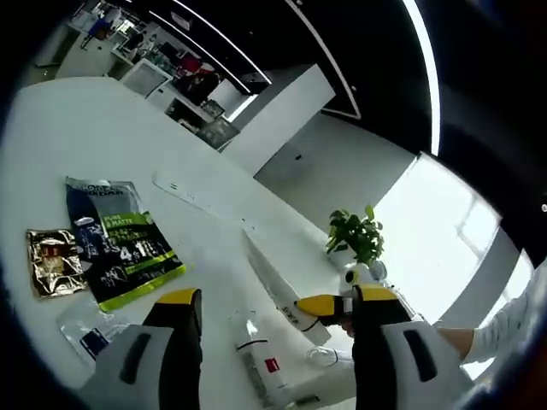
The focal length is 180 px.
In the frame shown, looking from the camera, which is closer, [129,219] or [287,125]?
[129,219]

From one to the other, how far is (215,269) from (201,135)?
2.043 meters

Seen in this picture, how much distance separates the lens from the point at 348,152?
290.0 centimetres

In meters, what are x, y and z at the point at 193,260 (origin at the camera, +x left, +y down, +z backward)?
(0.109, 0.072, -0.211)

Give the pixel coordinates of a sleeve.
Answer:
[504, 328]

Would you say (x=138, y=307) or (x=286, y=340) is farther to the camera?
(x=286, y=340)

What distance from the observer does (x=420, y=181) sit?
6.610ft

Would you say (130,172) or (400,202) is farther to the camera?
(400,202)

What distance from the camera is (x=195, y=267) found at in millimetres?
202

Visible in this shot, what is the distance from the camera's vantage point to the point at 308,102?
2.645 meters

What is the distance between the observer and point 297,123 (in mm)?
2813

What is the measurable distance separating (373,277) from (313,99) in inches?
120.90

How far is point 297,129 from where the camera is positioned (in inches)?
113.41

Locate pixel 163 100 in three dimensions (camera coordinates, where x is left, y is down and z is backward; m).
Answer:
(1.312, -1.211, -1.523)

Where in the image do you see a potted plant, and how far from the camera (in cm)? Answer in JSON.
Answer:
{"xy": [355, 235], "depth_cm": 84.5}

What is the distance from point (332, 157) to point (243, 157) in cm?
155.7

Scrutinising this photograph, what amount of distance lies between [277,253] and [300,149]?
133.56 inches

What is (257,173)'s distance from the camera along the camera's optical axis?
13.088 feet

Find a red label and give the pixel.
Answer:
(272, 365)

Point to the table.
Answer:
(94, 137)

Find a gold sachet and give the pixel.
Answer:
(53,260)

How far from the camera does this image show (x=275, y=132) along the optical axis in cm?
277.2
